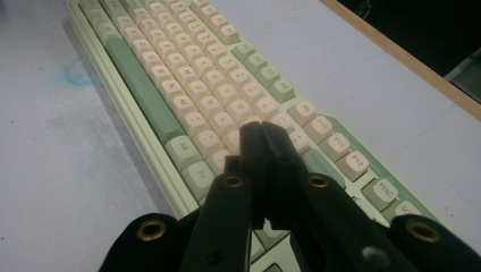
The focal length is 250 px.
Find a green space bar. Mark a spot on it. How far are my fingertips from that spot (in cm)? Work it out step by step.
Where the fingertips would meet: pixel (259, 150), depth: about 11.2 cm
Green space bar: pixel (166, 127), depth: about 17.3 cm
Forward = object depth - fingertip depth = 17.3 - 11.2 = 6.1 cm
Right of the fingertips: about -6.0 cm
Down from the fingertips: about -1.2 cm
Total distance = sqrt(forward^2 + right^2 + down^2) = sqrt(6.1^2 + (-6.0)^2 + (-1.2)^2) = 8.6 cm
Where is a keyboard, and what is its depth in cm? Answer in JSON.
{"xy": [194, 84], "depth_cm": 20.1}
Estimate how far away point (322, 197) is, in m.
0.066
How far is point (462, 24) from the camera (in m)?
1.262
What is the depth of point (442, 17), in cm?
133.3
